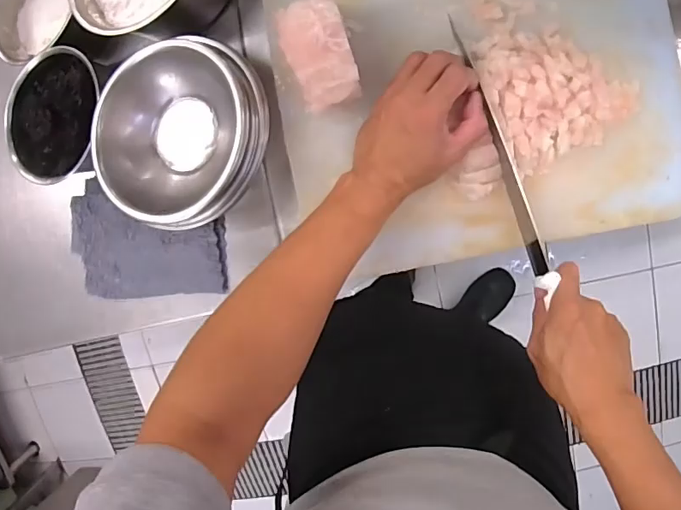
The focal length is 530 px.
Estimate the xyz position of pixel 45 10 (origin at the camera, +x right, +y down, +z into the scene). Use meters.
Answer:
(-0.345, -0.267, 0.475)

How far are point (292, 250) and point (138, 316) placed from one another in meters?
0.273

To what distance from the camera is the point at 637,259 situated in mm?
1252

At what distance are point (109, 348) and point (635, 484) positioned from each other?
5.016 feet

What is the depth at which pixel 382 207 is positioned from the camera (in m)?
0.433

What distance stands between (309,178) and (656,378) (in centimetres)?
135.1

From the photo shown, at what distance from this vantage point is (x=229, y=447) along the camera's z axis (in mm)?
310

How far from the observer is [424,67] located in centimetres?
41.2

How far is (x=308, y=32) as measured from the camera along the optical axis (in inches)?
15.31

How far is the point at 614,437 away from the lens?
337mm

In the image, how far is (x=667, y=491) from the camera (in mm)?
299

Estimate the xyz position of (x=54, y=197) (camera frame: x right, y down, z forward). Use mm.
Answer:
(-348, -71, 563)

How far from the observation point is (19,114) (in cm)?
47.4

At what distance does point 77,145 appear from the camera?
45.8cm

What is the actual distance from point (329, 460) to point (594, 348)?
26.2 centimetres

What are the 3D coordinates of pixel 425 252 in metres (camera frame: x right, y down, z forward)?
(0.081, -0.003, 0.495)
